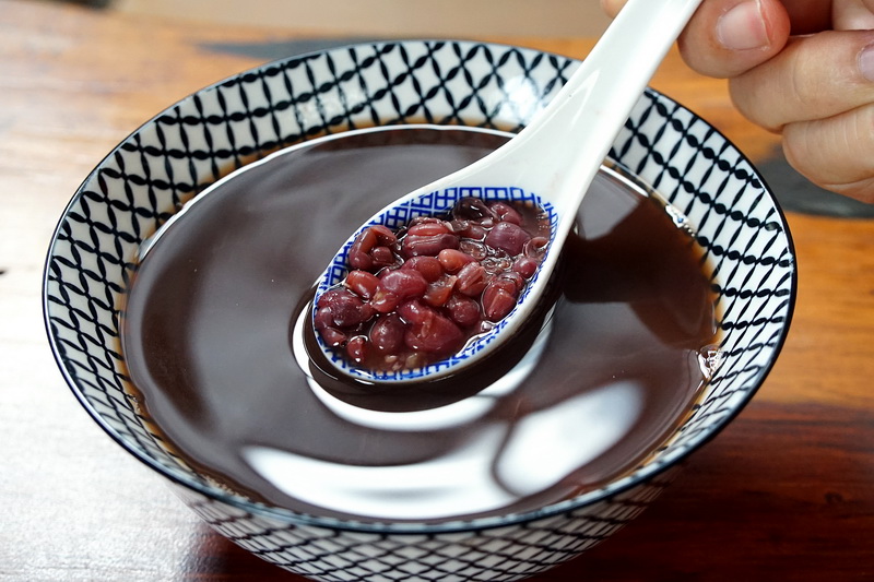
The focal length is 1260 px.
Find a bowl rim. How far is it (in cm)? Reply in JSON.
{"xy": [457, 524], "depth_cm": 21.6}
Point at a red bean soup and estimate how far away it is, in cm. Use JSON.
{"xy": [449, 423], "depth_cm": 26.4}
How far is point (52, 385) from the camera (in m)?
0.295
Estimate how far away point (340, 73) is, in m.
0.336
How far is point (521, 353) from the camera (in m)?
0.279
